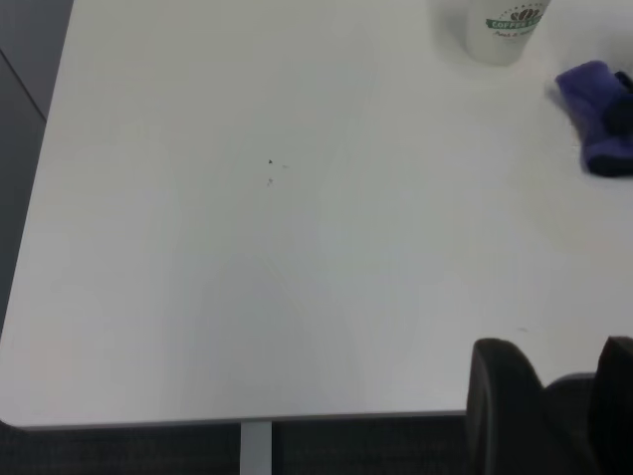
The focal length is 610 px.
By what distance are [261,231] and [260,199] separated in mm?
33

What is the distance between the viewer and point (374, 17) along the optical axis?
2.132ft

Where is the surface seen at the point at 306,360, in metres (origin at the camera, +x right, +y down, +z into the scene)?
(-0.008, 0.098, 0.480)

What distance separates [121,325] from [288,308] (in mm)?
135

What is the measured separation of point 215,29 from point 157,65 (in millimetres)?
73

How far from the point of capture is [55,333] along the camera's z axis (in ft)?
1.634

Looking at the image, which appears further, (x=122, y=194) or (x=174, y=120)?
(x=174, y=120)

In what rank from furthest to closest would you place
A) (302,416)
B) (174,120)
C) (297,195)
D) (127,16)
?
(127,16) > (174,120) > (297,195) > (302,416)

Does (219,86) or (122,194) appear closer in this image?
(122,194)

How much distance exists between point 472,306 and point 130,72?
40.6cm

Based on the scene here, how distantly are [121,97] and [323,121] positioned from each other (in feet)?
0.662

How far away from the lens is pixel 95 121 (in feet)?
1.954

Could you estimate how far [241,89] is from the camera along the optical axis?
61.1cm

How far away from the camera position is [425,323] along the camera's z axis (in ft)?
1.611

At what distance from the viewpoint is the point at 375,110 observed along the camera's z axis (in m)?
0.594

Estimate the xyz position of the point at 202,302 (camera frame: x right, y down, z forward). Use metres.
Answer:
(-0.094, 0.054, 0.506)

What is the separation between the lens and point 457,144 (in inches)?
22.50

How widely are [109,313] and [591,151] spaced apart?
17.47 inches

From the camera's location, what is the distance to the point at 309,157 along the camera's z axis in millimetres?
570

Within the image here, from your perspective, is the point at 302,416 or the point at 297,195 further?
the point at 297,195

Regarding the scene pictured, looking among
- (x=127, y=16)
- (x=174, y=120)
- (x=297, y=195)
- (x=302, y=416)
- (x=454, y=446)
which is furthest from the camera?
(x=454, y=446)

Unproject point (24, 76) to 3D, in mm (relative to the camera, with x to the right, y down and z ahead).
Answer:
(-392, -217, 833)

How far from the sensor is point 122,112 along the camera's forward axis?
0.600m
